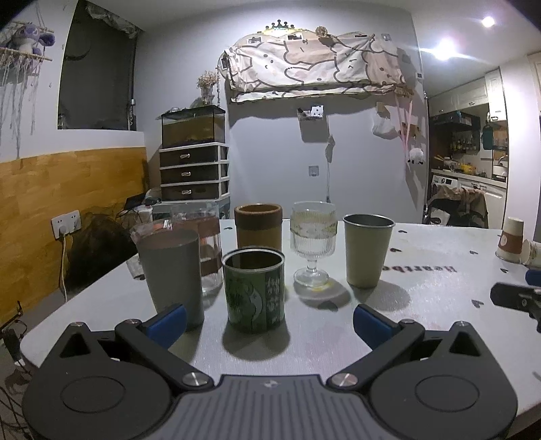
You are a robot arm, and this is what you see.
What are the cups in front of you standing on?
A white tabletop
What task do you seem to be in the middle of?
Probably picking up or arranging cups
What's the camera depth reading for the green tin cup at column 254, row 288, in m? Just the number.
0.270
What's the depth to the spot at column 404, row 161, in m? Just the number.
1.194
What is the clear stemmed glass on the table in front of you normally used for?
It is normally used for holding a drink.
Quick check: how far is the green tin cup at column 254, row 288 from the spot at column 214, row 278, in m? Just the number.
0.137
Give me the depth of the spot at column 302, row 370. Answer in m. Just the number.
0.230
